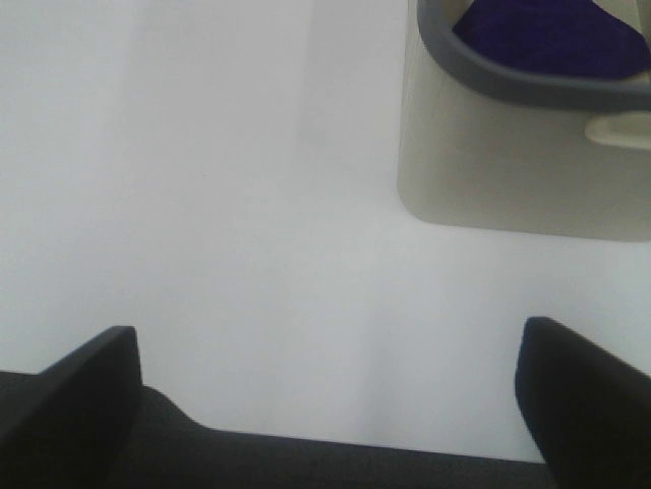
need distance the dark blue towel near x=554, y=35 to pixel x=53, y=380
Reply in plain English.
In the real scene, the dark blue towel near x=554, y=35 and pixel x=53, y=380 are separated by 493 mm, point to point.
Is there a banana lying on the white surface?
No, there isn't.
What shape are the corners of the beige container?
The corners of the beige container are rounded.
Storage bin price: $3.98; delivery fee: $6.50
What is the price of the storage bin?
The storage bin costs $3.98.
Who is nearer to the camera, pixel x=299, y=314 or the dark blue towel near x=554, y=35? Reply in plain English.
Between pixel x=299, y=314 and the dark blue towel near x=554, y=35, the one more in the foreground is pixel x=299, y=314.
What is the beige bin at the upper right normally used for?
Holding or storing things
